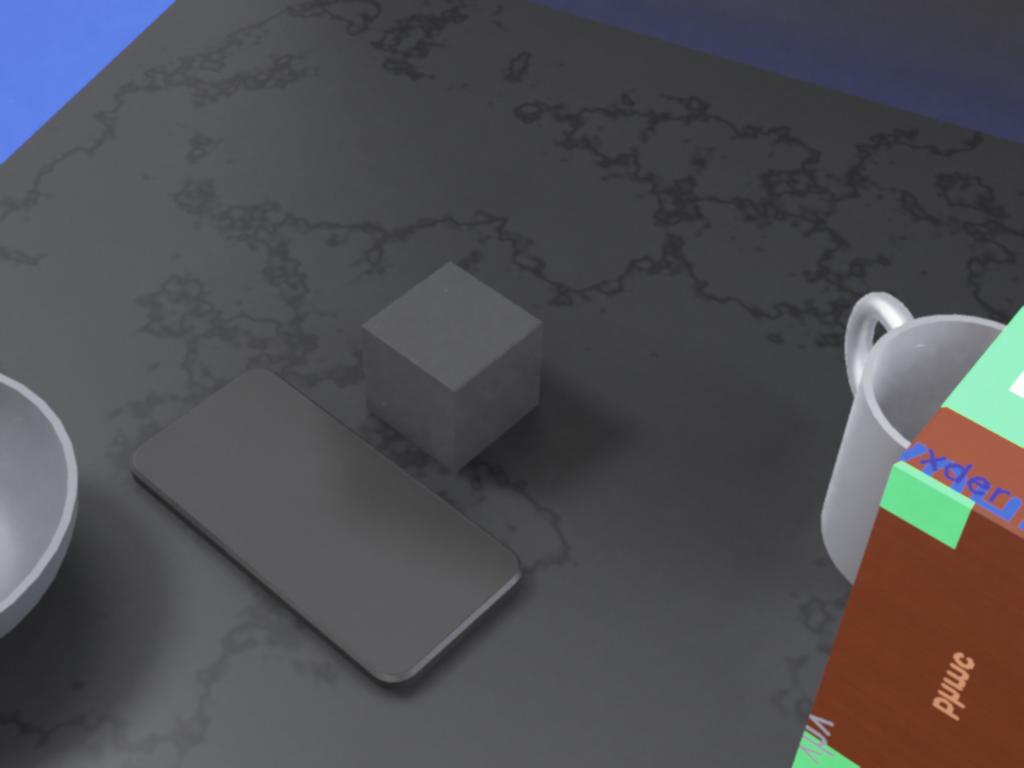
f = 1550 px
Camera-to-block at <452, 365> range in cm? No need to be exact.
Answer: 55cm
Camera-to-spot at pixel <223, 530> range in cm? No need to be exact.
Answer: 55cm
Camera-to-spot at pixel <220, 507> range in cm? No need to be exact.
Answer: 56cm
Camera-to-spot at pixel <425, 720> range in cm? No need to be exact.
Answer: 51cm
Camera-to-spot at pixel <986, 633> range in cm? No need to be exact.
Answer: 25cm
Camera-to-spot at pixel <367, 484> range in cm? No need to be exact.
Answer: 57cm
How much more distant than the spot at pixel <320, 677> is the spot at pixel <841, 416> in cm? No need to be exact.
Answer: 8cm
